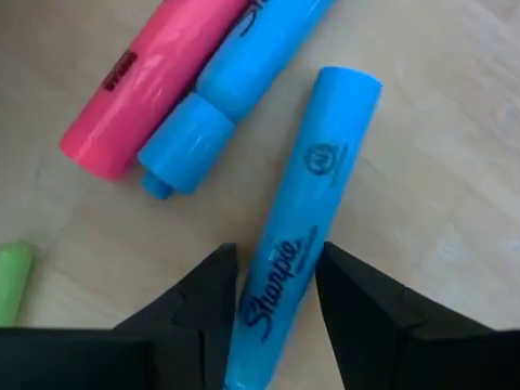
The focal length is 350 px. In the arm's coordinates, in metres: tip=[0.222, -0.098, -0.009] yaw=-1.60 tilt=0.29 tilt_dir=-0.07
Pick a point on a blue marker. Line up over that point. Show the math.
Blue marker: pixel (308, 206)
Spot straight below the gripper: (272, 257)
Error right in the picture: about 0.006 m
Error up in the picture: about 0.018 m
Picture right, in the arm's axes = (cos(yaw), sin(yaw)) = (cos(-1.60), sin(-1.60)) = (-0.029, -1.000)
Picture up, in the arm's axes = (-sin(yaw), cos(yaw)) = (1.000, -0.029)
Move = error right * picture right + error up * picture up = 0.006 * (-0.029, -1.000) + 0.018 * (1.000, -0.029) = (0.018, -0.007) m
Goal = tip + move = (0.222, -0.098) + (0.018, -0.007) = (0.240, -0.105) m
Length of the move = sqrt(0.018^2 + (-0.007)^2) = 0.019 m
Lined up already (within 0.02 m)? 0.019 < 0.02, so yes
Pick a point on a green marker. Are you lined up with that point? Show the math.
Green marker: pixel (2, 284)
Spot straight below the gripper: (272, 257)
Error right in the picture: about -0.081 m
Error up in the picture: about -0.007 m
Picture right, in the arm's axes = (cos(yaw), sin(yaw)) = (cos(-1.60), sin(-1.60)) = (-0.029, -1.000)
Picture up, in the arm's axes = (-sin(yaw), cos(yaw)) = (1.000, -0.029)
Move = error right * picture right + error up * picture up = -0.081 * (-0.029, -1.000) + (-0.007) * (1.000, -0.029) = (-0.005, 0.081) m
Goal = tip + move = (0.222, -0.098) + (-0.005, 0.081) = (0.217, -0.017) m
Length of the move = sqrt((-0.005)^2 + 0.081^2) = 0.081 m
Lined up (within 0.02 m)? 0.081 >= 0.02, so no
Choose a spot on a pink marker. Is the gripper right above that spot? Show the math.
Pink marker: pixel (156, 80)
Spot straight below the gripper: (272, 257)
Error right in the picture: about -0.032 m
Error up in the picture: about 0.050 m
Picture right, in the arm's axes = (cos(yaw), sin(yaw)) = (cos(-1.60), sin(-1.60)) = (-0.029, -1.000)
Picture up, in the arm's axes = (-sin(yaw), cos(yaw)) = (1.000, -0.029)
Move = error right * picture right + error up * picture up = -0.032 * (-0.029, -1.000) + 0.050 * (1.000, -0.029) = (0.051, 0.031) m
Goal = tip + move = (0.222, -0.098) + (0.051, 0.031) = (0.273, -0.067) m
Length of the move = sqrt(0.051^2 + 0.031^2) = 0.060 m
Lined up (within 0.02 m)? 0.060 >= 0.02, so no
